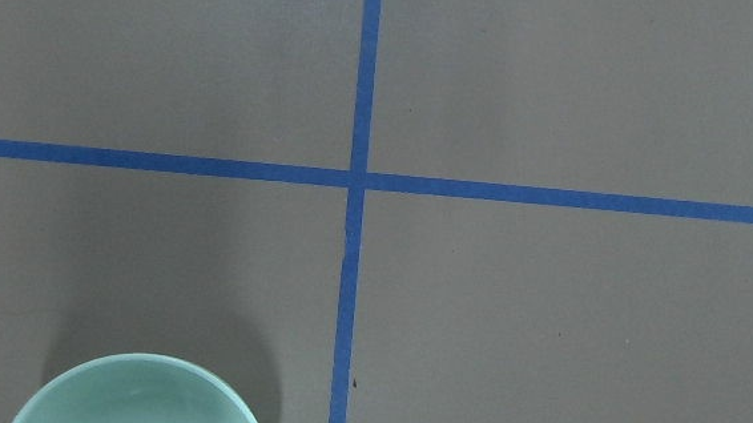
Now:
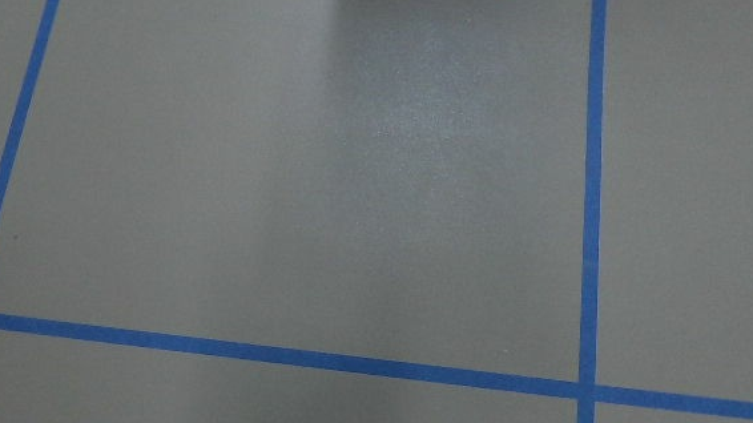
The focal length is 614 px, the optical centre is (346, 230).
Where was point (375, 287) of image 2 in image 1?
[135, 75]
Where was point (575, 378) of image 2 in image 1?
[346, 165]
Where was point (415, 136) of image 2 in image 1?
out of view
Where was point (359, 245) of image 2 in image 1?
[115, 27]
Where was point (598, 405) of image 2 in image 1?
[367, 192]
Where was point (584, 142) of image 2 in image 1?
out of view
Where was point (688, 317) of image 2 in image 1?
[464, 101]
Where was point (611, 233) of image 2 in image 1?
[392, 12]
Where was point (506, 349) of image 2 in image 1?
[276, 138]
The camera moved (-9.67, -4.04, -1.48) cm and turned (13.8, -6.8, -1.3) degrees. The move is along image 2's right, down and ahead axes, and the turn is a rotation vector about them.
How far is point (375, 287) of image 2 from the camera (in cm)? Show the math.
Same point in image 1: (135, 75)
Lens distortion: small
Corrected for the turn = (135, 75) rotated by (-13.8, 6.8, 1.3) degrees = (221, 225)
Shift in x = 221 - 375 = -154 px
Pixels from centre = 221 - 346 = -125 px
Depth = (focal length * move right - pixels from centre * move ahead) / shift = (614 * (-9.67) - (-125) * (-1.48)) / (-154) = (-5937.38 - 185) / (-154) = -6122.38 / (-154) = 39.8 cm
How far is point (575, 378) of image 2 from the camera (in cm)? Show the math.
Same point in image 1: (346, 165)
Lens distortion: small
Corrected for the turn = (346, 165) rotated by (-13.8, 6.8, 1.3) degrees = (419, 315)
Shift in x = 419 - 575 = -156 px
Pixels from centre = 419 - 346 = 73 px
Depth = (focal length * move right - pixels from centre * move ahead) / shift = (614 * (-9.67) - 73 * (-1.48)) / (-156) = (-5937.38 - (-108.04)) / (-156) = -5829.34 / (-156) = 37.4 cm
